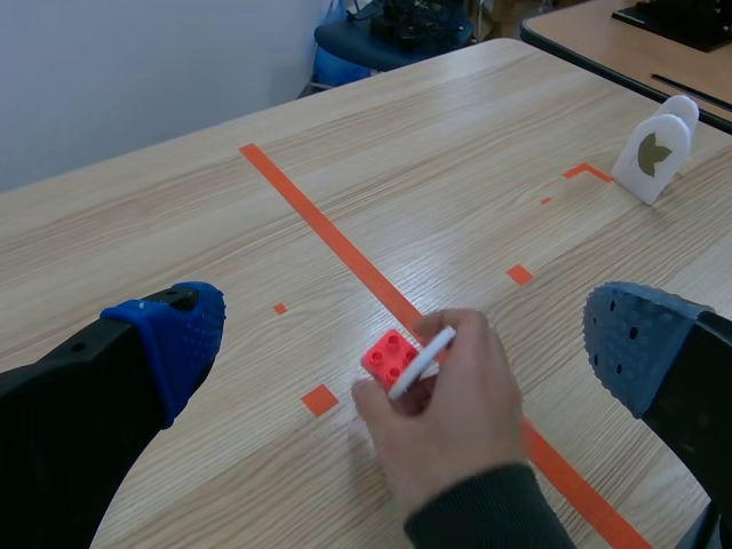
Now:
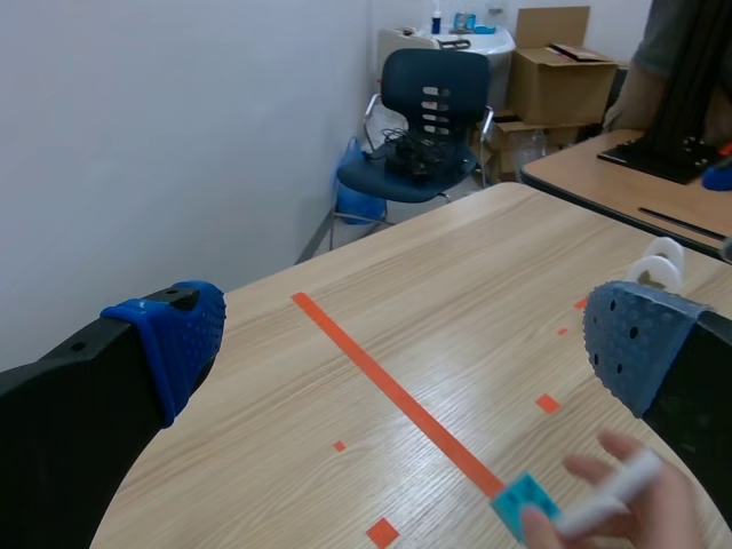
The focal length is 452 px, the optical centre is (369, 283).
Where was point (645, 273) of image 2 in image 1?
[651, 137]
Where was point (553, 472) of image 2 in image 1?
[518, 344]
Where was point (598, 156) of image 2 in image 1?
[614, 14]
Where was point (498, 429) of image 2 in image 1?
[461, 298]
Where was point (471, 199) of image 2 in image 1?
[461, 54]
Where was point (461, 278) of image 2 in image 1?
[439, 138]
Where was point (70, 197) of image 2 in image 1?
out of view
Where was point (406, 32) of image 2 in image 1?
out of view
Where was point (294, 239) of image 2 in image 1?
hidden
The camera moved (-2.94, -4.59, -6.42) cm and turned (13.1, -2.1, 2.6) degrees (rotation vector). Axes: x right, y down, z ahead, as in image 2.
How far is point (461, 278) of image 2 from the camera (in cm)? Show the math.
Match in image 1: (439, 138)
Lens distortion: small
Without the rotation = (439, 138) rotated by (-13.1, 2.1, -2.6) degrees = (448, 242)
Shift in y = 242 - 278 = -36 px
Pixels from centre = 242 - 283 = -41 px
Depth = (focal length · move down - pixels from centre · move ahead) / shift = (452 · (-4.59) - (-41) · (-6.42)) / (-36) = (-2074.68 - 263.22) / (-36) = -2337.9 / (-36) = 64.9 cm
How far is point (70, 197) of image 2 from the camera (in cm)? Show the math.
Match in image 1: out of view, so can't triangulate
Estimated depth ≈ 80.7 cm
